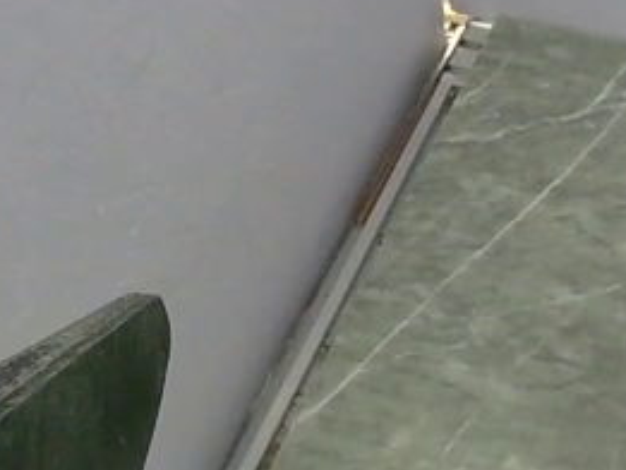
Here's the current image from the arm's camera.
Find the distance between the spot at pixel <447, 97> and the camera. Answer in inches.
Around 27.8 in.
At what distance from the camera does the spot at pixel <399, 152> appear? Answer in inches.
Around 27.3 in.
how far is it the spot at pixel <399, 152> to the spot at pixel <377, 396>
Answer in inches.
Around 7.9 in.
